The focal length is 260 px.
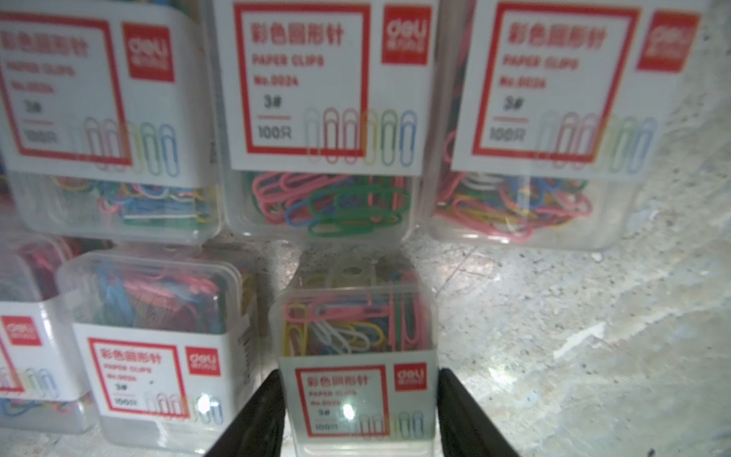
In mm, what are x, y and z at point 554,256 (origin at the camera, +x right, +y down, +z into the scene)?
(74, 8, 97)

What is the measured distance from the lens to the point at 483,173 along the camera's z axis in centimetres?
6.5

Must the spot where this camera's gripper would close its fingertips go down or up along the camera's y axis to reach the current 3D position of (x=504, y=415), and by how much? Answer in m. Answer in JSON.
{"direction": "down", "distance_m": 0.028}

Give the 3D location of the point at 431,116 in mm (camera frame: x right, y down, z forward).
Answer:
(17, -27, 63)

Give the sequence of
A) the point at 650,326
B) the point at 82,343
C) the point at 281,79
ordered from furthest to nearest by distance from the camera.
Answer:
the point at 650,326 → the point at 82,343 → the point at 281,79

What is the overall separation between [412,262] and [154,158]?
8.5 centimetres

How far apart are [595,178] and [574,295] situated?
0.058 m

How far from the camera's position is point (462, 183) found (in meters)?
0.067

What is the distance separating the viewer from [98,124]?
0.207 feet

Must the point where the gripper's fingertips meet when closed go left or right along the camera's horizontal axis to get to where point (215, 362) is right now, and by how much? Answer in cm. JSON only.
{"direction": "left", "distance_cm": 4.7}

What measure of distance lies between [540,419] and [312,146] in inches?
5.89

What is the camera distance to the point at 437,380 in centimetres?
8.3

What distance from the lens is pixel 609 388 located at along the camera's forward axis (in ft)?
0.373

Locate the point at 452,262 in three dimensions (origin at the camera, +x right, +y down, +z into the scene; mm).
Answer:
(35, 10, 99)

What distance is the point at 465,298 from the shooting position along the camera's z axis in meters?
0.103

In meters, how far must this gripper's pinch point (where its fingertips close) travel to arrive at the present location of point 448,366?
0.042

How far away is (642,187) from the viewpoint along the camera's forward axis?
3.53 inches

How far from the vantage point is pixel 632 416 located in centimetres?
11.8

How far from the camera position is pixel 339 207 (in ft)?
0.234

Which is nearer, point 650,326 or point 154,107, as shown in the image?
point 154,107

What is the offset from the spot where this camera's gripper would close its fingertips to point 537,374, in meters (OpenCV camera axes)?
(0.078, 0.008, 0.017)

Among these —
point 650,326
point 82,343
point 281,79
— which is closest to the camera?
point 281,79

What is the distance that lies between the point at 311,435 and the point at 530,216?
0.089m

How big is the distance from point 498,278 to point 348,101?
8.4cm

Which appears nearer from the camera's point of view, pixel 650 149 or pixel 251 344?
pixel 650 149

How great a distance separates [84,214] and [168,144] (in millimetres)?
36
